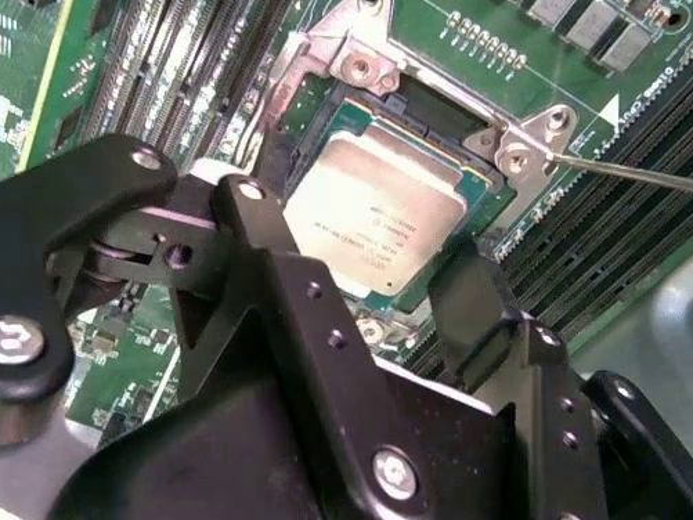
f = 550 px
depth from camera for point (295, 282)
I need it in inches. About 3.3 in.
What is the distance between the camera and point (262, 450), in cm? Point (262, 450) sits about 6.6 cm away.
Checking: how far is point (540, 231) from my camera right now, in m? Point (540, 231) sits about 0.158 m away.
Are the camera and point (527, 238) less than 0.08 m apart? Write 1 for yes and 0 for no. 0
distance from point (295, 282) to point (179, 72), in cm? ~7.4 cm
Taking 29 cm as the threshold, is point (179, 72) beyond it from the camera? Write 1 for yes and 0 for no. 0
